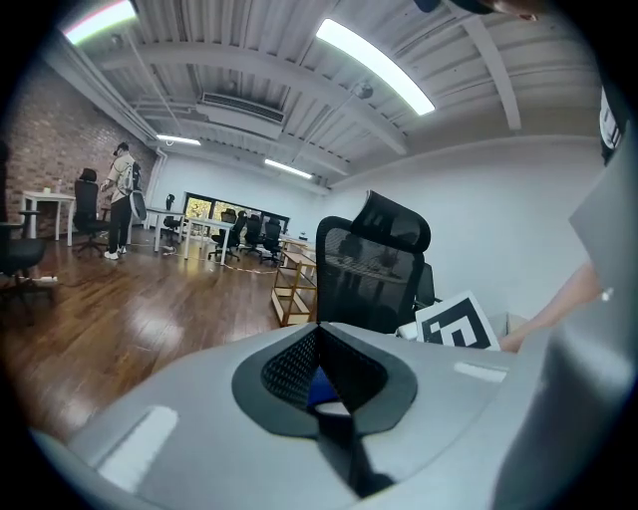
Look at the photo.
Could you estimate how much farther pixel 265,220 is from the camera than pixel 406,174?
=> 7.6 feet.
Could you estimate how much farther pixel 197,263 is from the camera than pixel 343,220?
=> 5.6 feet.
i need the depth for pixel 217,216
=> 13.3 feet.
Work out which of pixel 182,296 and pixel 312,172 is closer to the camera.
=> Pixel 182,296.
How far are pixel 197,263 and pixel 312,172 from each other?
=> 13.1 feet.
